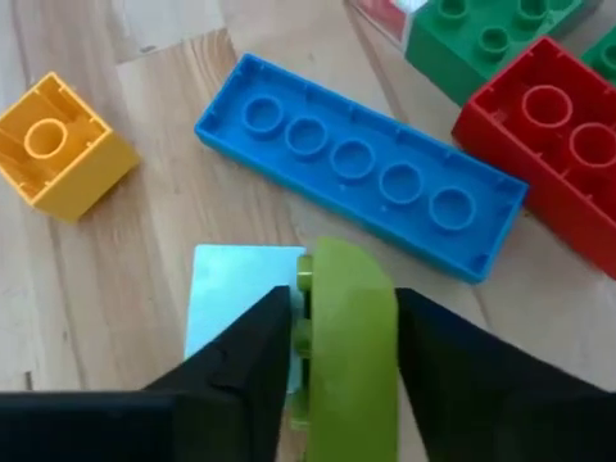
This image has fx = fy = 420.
- the lime-green brick at (344, 347) distance from the long blue brick at (359, 167) (centimetres): 5.9
- the small orange brick at (58, 141) distance from the point at (456, 266) (centimetres): 12.6
- the red brick at (590, 153) distance from the point at (552, 69) (centimetres): 2.6
- the point at (127, 273) distance from the point at (0, 335) (centimetres): 4.6
